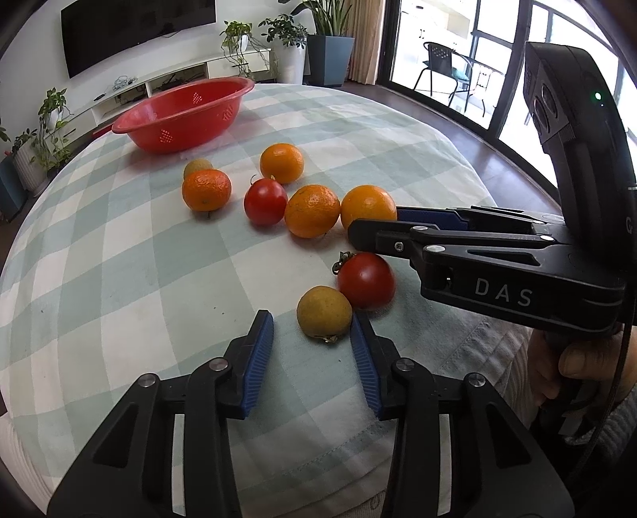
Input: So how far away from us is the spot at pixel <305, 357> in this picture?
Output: 117 mm
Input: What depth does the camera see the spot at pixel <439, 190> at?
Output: 213 mm
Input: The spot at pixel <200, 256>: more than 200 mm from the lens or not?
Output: Nope
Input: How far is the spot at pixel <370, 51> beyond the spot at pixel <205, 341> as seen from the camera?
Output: 1653 mm
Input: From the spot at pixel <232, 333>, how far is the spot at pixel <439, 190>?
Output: 219 mm
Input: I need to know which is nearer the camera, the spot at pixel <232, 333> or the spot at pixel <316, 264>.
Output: The spot at pixel <232, 333>
